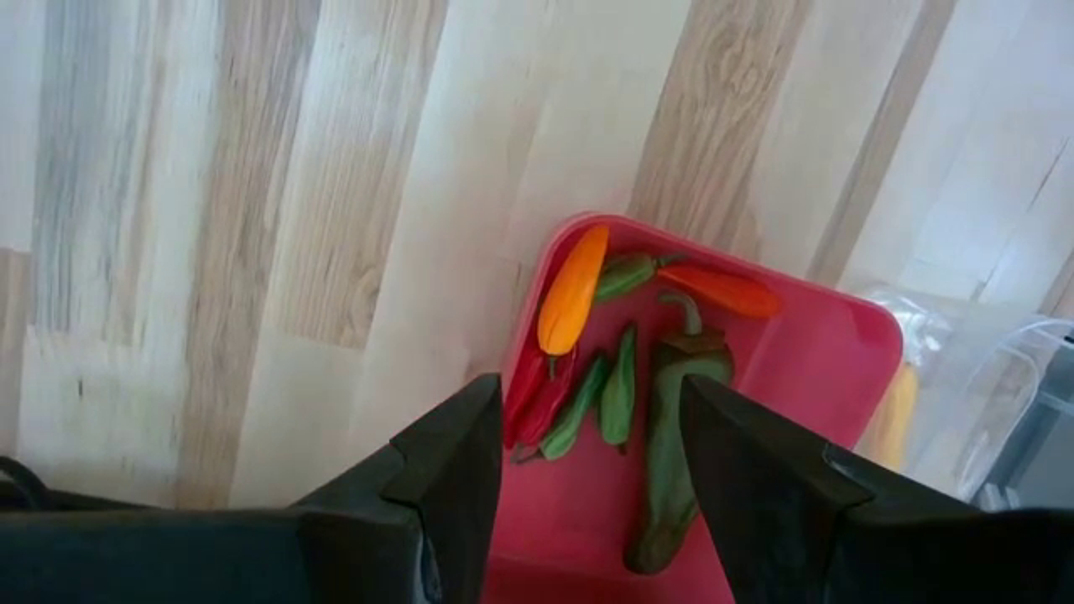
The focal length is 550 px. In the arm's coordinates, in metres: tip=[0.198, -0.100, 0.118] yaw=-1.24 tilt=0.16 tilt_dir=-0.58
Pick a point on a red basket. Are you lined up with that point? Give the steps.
Red basket: pixel (818, 354)
Going straight down, the gripper lands at: (530, 279)
Offset right in the image ~ 0.110 m
Offset up in the image ~ -0.026 m
Image right, in the arm's axes = (cos(yaw), sin(yaw)) = (cos(-1.24), sin(-1.24)) = (0.325, -0.946)
Image up, in the arm's axes = (-sin(yaw), cos(yaw)) = (0.946, 0.325)
Move = offset right * image right + offset up * image up = 0.110 * (0.325, -0.946) + (-0.026) * (0.946, 0.325) = (0.011, -0.113) m
New position = tip + move = (0.198, -0.100) + (0.011, -0.113) = (0.209, -0.213) m
Distance to move = sqrt(0.011**2 + (-0.113)**2) = 0.114 m
Lined up (within 0.02 m)? 0.114 >= 0.02, so no
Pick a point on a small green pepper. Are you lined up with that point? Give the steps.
Small green pepper: pixel (557, 443)
Going straight down, the gripper lands at: (530, 279)
Offset right in the image ~ 0.010 m
Offset up in the image ~ -0.070 m
Image right, in the arm's axes = (cos(yaw), sin(yaw)) = (cos(-1.24), sin(-1.24)) = (0.325, -0.946)
Image up, in the arm's axes = (-sin(yaw), cos(yaw)) = (0.946, 0.325)
Move = offset right * image right + offset up * image up = 0.010 * (0.325, -0.946) + (-0.070) * (0.946, 0.325) = (-0.063, -0.032) m
New position = tip + move = (0.198, -0.100) + (-0.063, -0.032) = (0.135, -0.132) m
Distance to move = sqrt((-0.063)**2 + (-0.032)**2) = 0.071 m
Lined up (within 0.02 m)? 0.071 >= 0.02, so no
